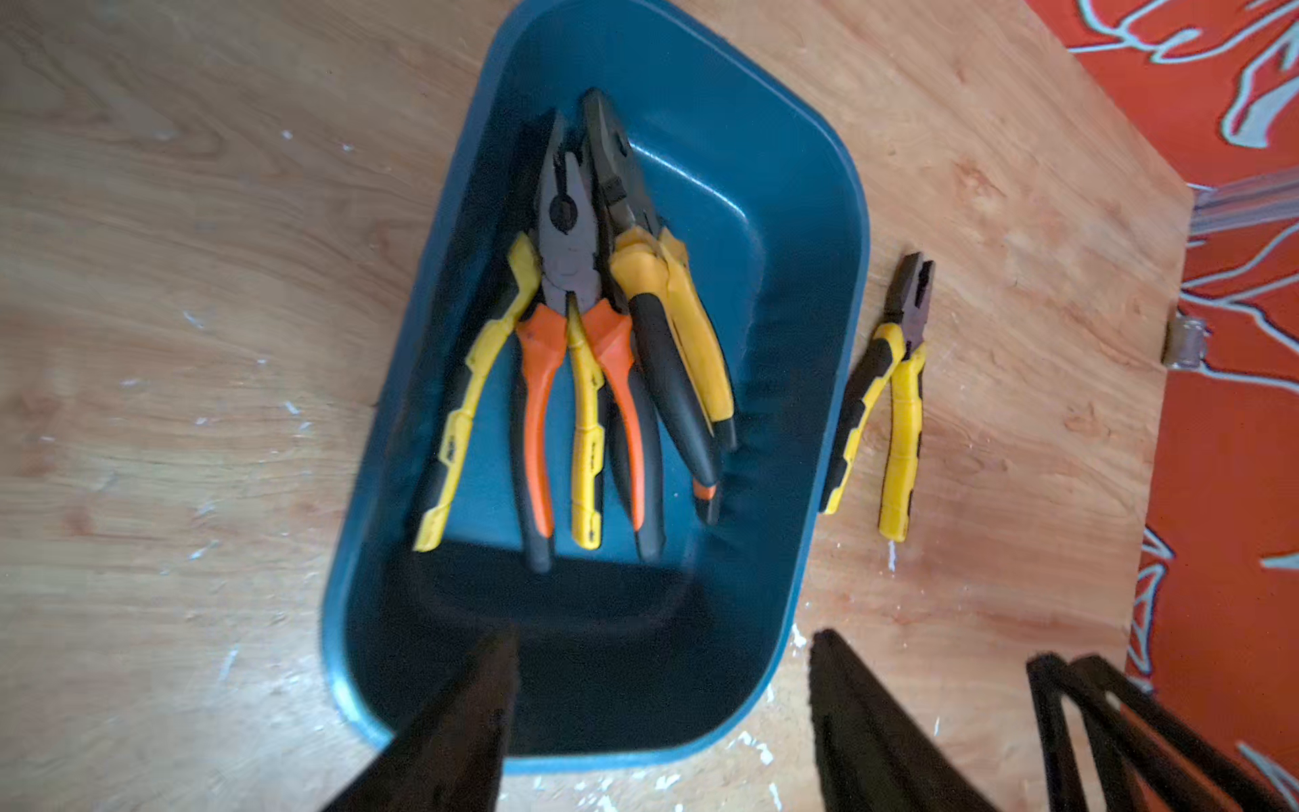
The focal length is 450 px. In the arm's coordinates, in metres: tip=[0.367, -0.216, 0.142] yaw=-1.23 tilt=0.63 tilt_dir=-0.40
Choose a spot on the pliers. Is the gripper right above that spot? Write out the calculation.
Pliers: pixel (678, 350)
Going straight down, the gripper lands at: (540, 518)
Offset right in the image: about 0.055 m
Offset up in the image: about 0.066 m
Image right, in the arm's axes = (cos(yaw), sin(yaw)) = (cos(-1.23), sin(-1.23)) = (0.334, -0.942)
Image up, in the arm's axes = (-sin(yaw), cos(yaw)) = (0.942, 0.334)
Move = offset right * image right + offset up * image up = 0.055 * (0.334, -0.942) + 0.066 * (0.942, 0.334) = (0.081, -0.030) m
Target = tip + move = (0.367, -0.216) + (0.081, -0.030) = (0.448, -0.246) m
Length of the move = sqrt(0.081^2 + (-0.030)^2) = 0.086 m
Lined up (within 0.02 m)? 0.086 >= 0.02, so no
